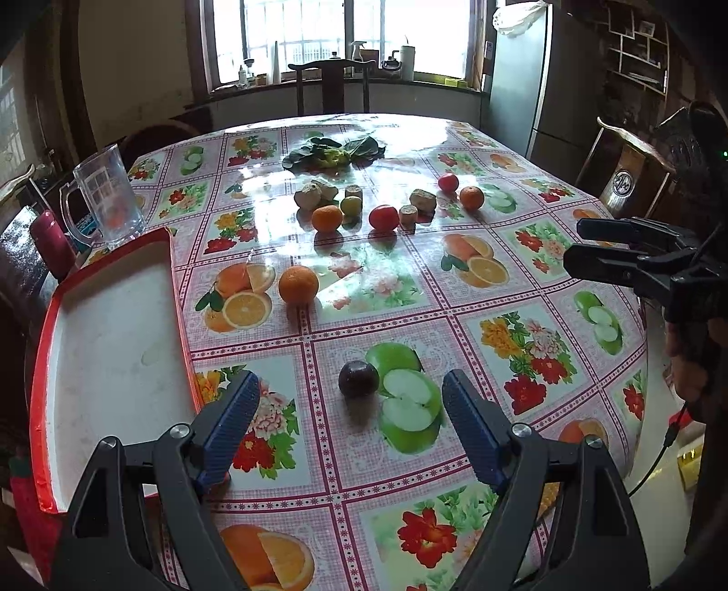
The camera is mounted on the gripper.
<question>Estimate how far the green fruit at (x=351, y=206) lies from the dark plum at (x=358, y=378) in the physical scene. Answer in a sentence.</question>
<answer>The distance is about 22.3 cm.</answer>
<question>Distance of the red tomato at (x=383, y=217) relative to the worktop at (x=501, y=282)? Tell me briefly.</question>
<answer>14.7 cm or so.</answer>
<question>Find the true width of the big orange. Tell me briefly.</question>
<answer>3.5 cm or so.</answer>
<question>What's the range from the camera to the worktop? Answer in a sentence.</question>
<answer>That's 26.4 cm.</answer>
